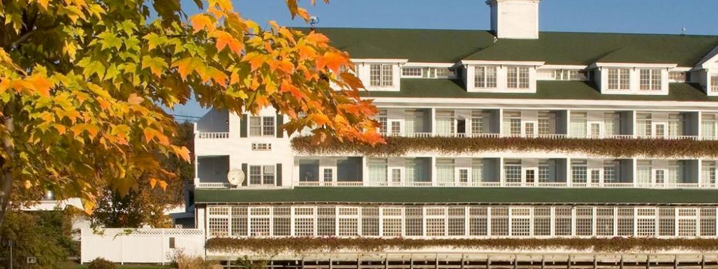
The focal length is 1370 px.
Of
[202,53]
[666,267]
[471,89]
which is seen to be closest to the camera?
[202,53]

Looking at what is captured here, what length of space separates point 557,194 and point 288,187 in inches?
507

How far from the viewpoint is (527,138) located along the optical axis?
220 feet

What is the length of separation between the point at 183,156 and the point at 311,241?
50.7 meters

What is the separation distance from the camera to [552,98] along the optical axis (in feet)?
221

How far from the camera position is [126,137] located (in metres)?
11.3

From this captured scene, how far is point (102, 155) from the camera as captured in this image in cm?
1238

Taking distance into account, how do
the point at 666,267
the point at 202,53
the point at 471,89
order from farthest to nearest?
the point at 471,89, the point at 666,267, the point at 202,53

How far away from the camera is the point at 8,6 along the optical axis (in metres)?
11.2

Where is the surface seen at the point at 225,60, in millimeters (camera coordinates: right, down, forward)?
(-1074, -600, 11196)

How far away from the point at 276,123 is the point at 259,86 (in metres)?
54.6

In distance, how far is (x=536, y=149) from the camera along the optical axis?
67046 mm

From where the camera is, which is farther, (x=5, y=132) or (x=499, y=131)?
(x=499, y=131)

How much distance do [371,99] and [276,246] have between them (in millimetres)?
51005

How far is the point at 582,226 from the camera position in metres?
65.3

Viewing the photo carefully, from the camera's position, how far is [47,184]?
42.0ft

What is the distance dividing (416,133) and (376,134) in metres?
55.6

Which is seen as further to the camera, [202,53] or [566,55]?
[566,55]

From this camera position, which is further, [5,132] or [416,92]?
[416,92]

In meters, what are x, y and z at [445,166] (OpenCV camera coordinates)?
(4.30, 1.60, 68.38)

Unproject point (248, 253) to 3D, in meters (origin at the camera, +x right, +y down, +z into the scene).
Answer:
(-5.01, 5.42, 62.85)

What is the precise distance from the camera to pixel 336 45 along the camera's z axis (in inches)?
2777

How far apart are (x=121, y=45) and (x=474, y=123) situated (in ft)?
192
